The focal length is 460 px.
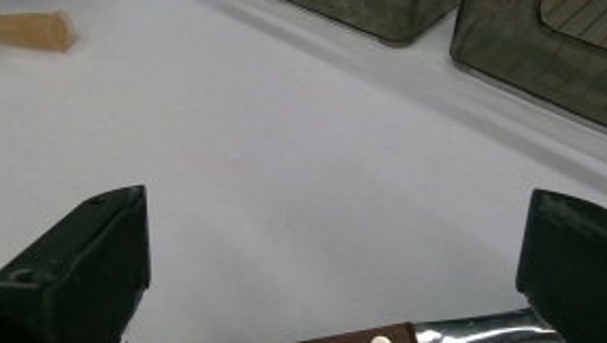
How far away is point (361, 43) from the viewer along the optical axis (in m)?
0.24

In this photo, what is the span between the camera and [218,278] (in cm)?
15.3

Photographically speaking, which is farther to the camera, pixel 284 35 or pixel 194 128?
pixel 284 35

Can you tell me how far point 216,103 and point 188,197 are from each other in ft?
0.18

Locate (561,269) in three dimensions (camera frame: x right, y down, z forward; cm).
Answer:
(4.7, 1.8, 8.5)

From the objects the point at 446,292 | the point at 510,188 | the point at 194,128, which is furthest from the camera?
the point at 194,128

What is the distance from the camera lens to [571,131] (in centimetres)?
18.8

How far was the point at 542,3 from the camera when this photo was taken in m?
0.18

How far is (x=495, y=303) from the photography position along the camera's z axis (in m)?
0.14

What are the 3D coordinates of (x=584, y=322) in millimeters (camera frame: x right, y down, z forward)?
(48, 26, 80)

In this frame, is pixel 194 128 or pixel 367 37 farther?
pixel 367 37

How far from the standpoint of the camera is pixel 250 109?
0.686 ft

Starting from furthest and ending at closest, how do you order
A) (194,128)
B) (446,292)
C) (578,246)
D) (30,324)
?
(194,128) → (446,292) → (578,246) → (30,324)

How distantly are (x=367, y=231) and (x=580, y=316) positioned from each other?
85 millimetres

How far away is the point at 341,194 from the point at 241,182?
39 mm

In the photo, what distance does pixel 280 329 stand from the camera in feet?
0.46

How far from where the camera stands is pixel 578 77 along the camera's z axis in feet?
0.60

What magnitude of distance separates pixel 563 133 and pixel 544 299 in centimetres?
11.9

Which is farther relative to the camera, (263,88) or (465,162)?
(263,88)

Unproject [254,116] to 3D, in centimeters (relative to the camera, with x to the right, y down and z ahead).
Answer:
(-2.2, -2.5, 20.6)

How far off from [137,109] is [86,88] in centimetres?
3.7

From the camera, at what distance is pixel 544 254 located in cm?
9.0
